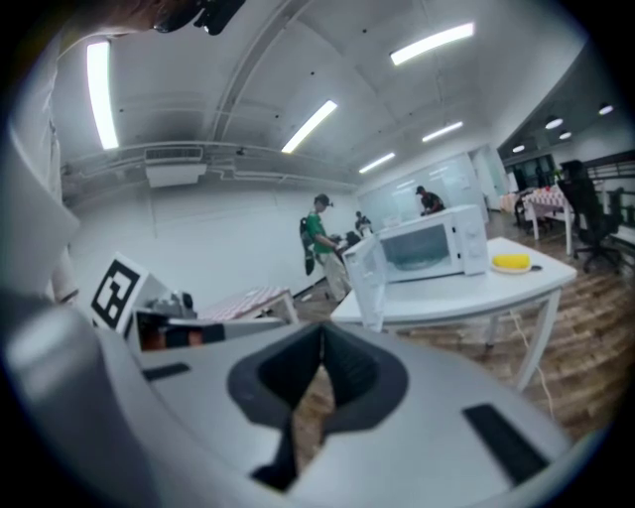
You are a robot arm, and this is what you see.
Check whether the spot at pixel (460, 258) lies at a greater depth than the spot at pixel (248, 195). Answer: No.
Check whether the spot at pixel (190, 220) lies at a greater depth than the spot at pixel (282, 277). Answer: No.
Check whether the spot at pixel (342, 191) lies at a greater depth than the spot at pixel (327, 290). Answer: Yes.
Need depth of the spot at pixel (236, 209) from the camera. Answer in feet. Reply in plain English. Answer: Approximately 9.5 ft.
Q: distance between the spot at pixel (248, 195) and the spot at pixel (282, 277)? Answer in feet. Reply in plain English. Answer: The distance is about 6.6 ft.
